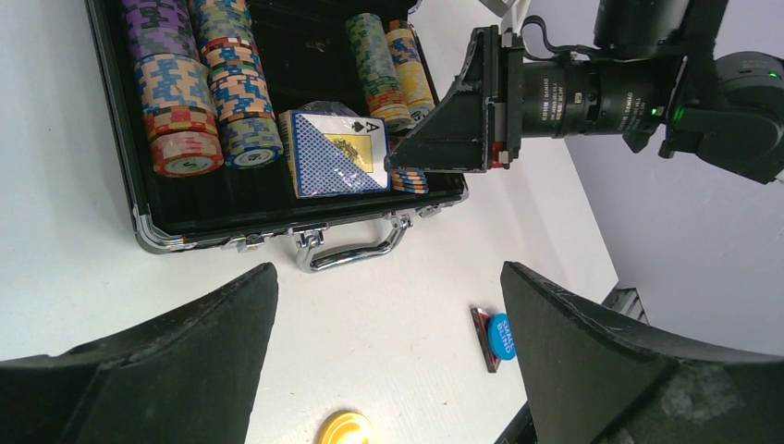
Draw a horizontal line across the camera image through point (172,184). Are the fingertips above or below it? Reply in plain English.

In the camera image, the fingertips are below point (172,184).

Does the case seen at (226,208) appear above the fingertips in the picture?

Yes.

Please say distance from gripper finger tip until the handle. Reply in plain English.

Around 17.1 centimeters to the handle.

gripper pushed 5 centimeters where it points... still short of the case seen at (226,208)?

yes

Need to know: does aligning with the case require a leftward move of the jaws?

yes

